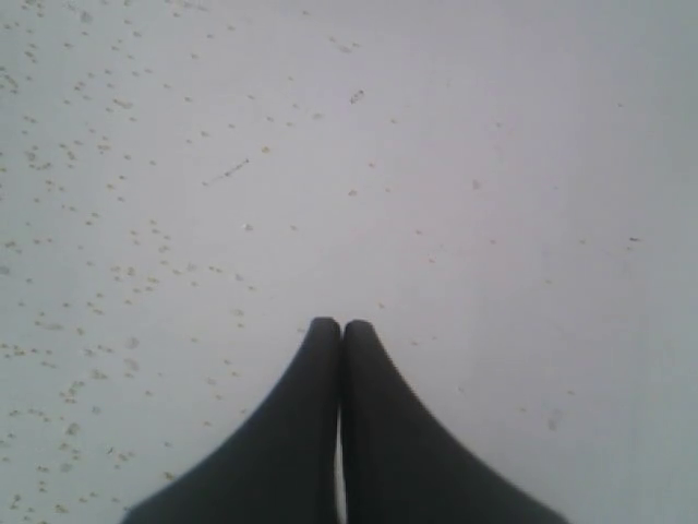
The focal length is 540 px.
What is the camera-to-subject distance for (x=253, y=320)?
231mm

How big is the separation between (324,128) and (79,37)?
0.374ft

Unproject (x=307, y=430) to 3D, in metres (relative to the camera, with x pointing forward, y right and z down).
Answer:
(0.077, -0.006, 0.027)

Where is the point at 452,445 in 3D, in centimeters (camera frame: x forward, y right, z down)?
(7.5, 1.4, 2.9)

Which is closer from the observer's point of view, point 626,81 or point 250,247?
point 250,247

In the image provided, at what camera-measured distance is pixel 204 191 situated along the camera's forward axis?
235 mm

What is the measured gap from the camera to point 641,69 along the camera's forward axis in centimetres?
25.6

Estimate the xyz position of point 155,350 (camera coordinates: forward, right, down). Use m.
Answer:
(0.227, -0.081, 0.047)

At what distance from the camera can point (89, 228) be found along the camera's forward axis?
23.0 centimetres

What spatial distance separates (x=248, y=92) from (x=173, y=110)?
0.033 meters

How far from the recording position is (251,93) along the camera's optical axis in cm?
24.1

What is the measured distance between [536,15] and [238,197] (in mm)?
163

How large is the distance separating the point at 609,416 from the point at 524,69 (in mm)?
160

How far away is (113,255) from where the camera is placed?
0.754 ft

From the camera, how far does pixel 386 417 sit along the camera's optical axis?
8.1 centimetres

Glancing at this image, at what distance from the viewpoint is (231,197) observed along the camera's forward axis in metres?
0.236

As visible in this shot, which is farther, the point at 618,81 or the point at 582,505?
the point at 618,81

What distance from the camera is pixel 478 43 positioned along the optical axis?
0.252 meters

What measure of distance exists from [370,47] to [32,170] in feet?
0.515

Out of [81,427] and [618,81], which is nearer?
[81,427]

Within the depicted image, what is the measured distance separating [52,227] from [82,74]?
0.222 feet
